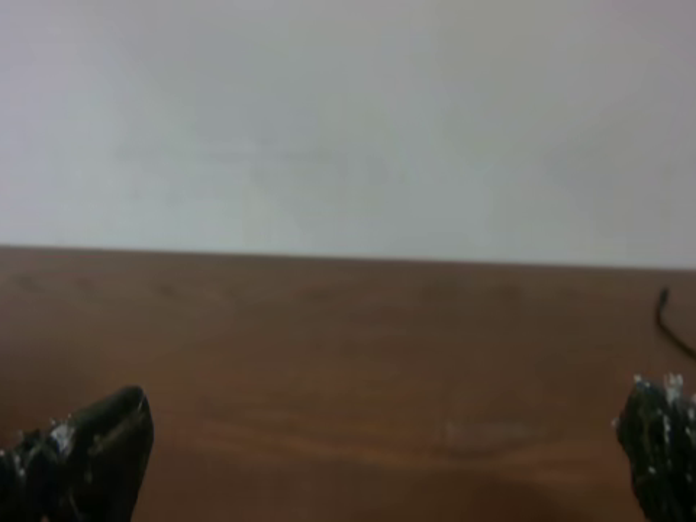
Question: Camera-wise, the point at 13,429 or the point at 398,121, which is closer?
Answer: The point at 13,429 is closer to the camera.

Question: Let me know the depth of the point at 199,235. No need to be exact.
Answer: Around 68 cm.

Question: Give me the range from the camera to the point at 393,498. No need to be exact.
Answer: Depth: 31 cm.

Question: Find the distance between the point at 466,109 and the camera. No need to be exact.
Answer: Roughly 54 cm.

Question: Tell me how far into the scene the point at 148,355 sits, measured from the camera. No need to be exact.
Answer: Roughly 46 cm.

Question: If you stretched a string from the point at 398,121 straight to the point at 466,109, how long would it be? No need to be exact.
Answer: Roughly 8 cm.

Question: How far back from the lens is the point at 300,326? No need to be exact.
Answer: It's about 49 cm away.

